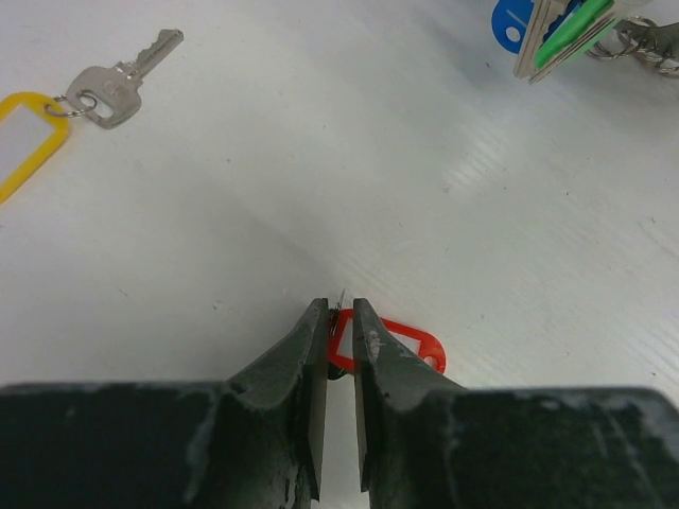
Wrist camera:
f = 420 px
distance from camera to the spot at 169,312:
15 cm
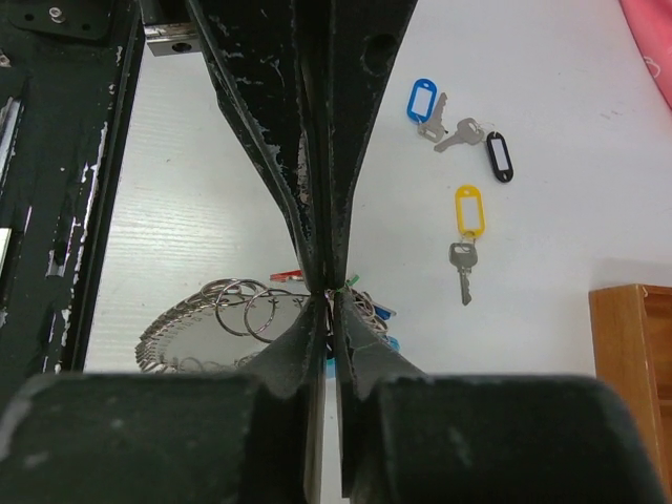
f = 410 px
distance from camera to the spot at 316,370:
8 cm
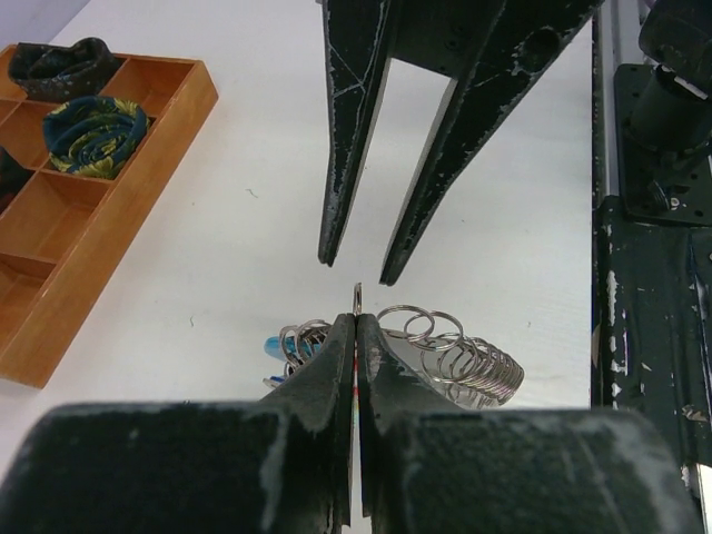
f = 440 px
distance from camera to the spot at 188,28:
58 cm
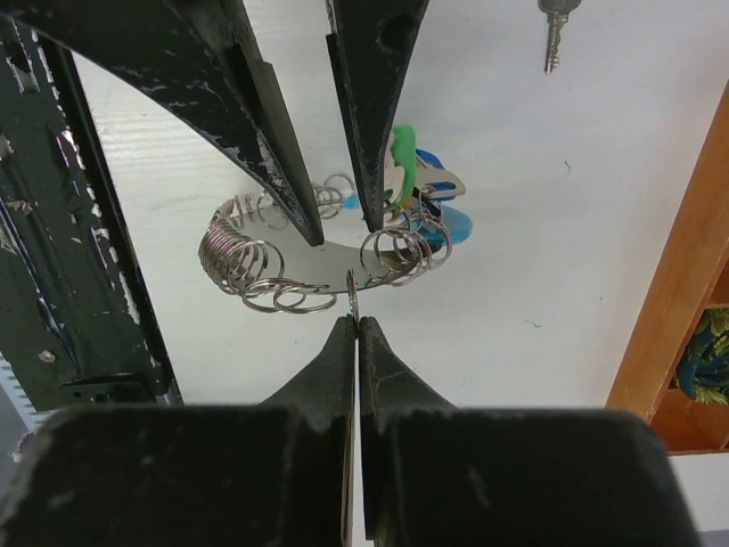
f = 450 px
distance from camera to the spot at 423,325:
37 cm
